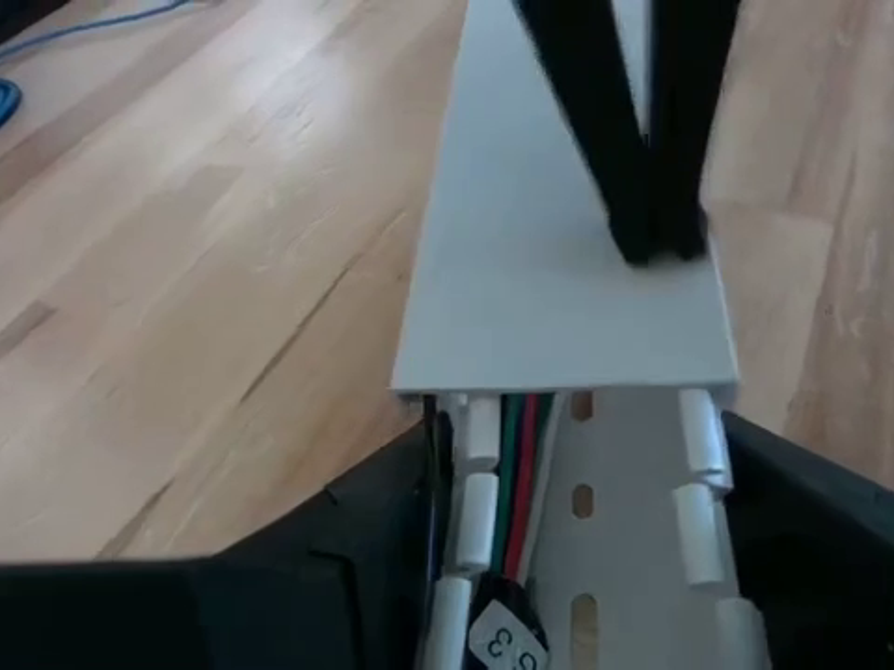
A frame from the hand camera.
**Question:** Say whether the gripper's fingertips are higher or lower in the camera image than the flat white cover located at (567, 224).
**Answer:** Lower.

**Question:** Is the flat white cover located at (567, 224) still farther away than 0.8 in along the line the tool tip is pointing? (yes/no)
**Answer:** No.

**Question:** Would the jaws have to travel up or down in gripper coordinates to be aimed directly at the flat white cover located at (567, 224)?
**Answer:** Up.

